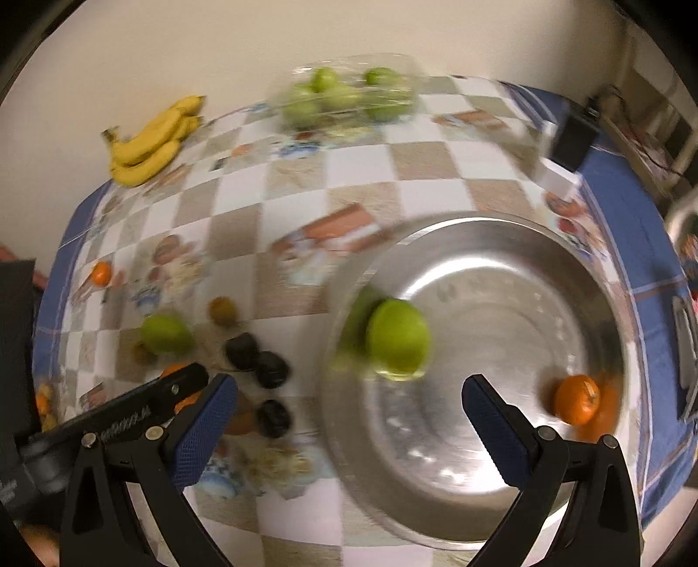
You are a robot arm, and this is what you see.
**Question:** Depth to the surface at (374, 220), please. Use m. Digits only.
**Answer:** 0.223

**Question:** Please report the distance between the lens and the surface at (370, 312). Use m. Digits only.
**Answer:** 0.179

**Question:** How much distance lies between the bowl near (501, 244) and the surface at (370, 312), point to point, in m? Digits only.
**Answer:** 0.116

